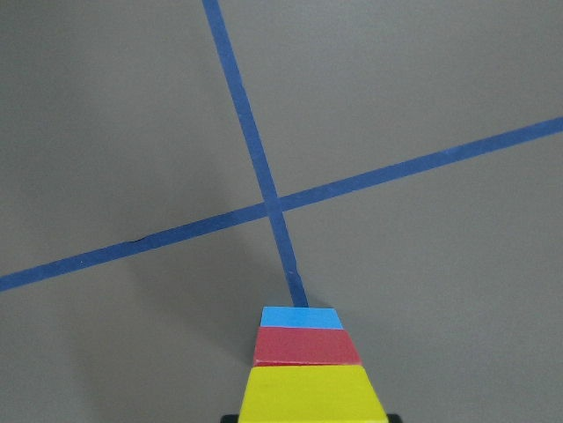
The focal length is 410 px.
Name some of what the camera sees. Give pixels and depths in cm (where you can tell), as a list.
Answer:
- red block [308, 345]: 20.9 cm
- blue block [301, 319]
- yellow block [312, 394]: 16.0 cm

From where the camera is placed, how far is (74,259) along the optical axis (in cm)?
28.0

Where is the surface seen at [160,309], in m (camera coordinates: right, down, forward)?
(-0.084, 0.067, 0.283)

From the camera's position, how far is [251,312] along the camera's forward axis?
0.930 feet

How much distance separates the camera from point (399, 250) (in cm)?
28.2

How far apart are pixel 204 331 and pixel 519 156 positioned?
0.814ft

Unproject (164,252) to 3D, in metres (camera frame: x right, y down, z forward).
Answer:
(-0.080, 0.027, 0.280)

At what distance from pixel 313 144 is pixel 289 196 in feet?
0.127

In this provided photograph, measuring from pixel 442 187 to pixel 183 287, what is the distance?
19.1 cm

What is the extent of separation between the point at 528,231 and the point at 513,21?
0.467 ft

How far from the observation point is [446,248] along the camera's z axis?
11.12 inches

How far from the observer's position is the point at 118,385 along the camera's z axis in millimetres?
286

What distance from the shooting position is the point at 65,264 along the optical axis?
28.0cm

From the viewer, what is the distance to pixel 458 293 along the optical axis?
0.933ft

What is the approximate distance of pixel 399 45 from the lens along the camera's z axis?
0.896 feet
